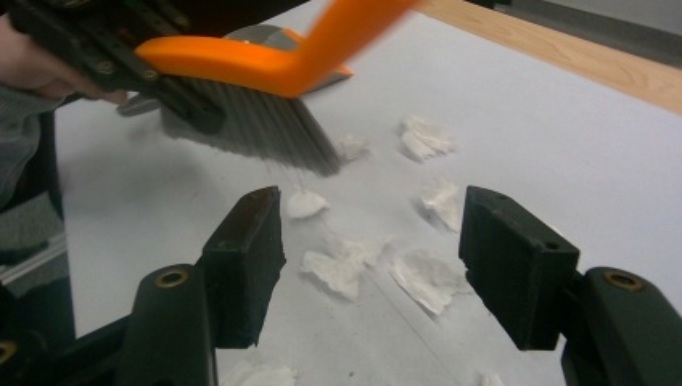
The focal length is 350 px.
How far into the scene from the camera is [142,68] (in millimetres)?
196

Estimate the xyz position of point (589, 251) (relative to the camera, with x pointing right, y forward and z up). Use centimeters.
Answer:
(16.9, 23.5, -4.0)

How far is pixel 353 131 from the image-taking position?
35.5 cm

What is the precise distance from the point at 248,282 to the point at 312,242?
21.0 cm

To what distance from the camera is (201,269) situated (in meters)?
0.068

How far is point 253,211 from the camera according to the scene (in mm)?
82

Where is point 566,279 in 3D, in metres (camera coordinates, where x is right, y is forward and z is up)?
(0.044, 0.068, -0.017)

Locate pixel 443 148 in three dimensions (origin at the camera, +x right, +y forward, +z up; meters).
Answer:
(0.092, 0.312, 0.039)

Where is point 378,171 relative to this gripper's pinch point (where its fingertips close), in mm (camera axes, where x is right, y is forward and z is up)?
(26, 202, 26)

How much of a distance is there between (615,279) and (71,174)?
1.541 feet

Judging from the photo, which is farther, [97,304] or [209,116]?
[97,304]

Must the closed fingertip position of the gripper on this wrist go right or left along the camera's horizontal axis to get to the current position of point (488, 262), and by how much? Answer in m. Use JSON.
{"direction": "right", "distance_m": 0.027}

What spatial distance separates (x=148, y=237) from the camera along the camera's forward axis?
30.8cm

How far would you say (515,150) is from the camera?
0.303 metres

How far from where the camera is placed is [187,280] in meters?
0.064

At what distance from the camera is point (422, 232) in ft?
0.873

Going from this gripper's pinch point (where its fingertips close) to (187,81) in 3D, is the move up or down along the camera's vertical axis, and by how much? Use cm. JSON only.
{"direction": "up", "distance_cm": 7.4}

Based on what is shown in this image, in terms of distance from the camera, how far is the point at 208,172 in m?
0.350

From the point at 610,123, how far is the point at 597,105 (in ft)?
0.082

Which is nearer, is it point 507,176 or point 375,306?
point 375,306

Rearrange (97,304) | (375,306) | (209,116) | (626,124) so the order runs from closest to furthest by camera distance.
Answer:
(209,116), (375,306), (97,304), (626,124)

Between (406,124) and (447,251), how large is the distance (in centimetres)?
13.1

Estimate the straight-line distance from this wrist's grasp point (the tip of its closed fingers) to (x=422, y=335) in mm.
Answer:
141

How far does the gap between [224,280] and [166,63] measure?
0.173 meters

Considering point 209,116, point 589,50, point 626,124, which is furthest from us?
point 589,50

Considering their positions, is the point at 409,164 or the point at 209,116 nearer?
the point at 209,116

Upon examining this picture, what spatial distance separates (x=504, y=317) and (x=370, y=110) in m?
0.316
